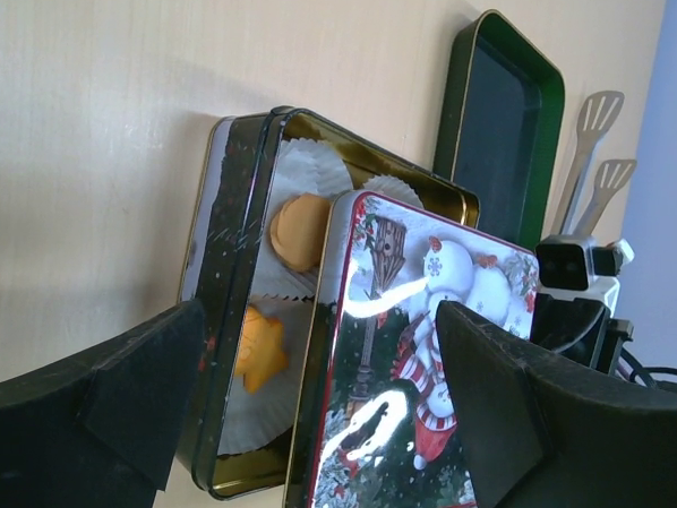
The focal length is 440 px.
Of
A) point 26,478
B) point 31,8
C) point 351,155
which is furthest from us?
point 351,155

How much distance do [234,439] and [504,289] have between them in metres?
0.176

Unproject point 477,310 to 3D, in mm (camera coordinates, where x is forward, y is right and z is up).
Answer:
(253, 79, -32)

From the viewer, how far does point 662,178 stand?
712mm

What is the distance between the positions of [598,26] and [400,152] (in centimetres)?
39.9

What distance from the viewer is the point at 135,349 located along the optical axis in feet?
0.327

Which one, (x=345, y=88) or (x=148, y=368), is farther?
(x=345, y=88)

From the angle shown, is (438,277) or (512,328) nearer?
(438,277)

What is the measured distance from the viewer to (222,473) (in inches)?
8.01

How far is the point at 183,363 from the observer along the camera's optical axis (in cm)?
13.1

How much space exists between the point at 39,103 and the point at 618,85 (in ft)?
2.270

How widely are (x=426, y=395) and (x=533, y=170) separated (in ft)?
1.024

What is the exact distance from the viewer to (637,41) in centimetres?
64.0

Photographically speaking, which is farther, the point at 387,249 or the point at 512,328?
the point at 512,328

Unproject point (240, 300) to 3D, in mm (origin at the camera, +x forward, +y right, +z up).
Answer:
(181, -40, -19)

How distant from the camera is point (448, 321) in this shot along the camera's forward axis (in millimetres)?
137

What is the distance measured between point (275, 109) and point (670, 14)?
33.06 inches

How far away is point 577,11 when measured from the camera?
0.480 meters

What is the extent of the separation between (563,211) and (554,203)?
0.016m

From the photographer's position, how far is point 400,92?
0.300 metres

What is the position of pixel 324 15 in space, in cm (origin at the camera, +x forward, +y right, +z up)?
(24.8, -0.8, 13.3)

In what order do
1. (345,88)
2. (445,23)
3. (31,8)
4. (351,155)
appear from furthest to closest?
(445,23) > (345,88) > (351,155) > (31,8)

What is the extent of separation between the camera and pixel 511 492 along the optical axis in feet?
0.292
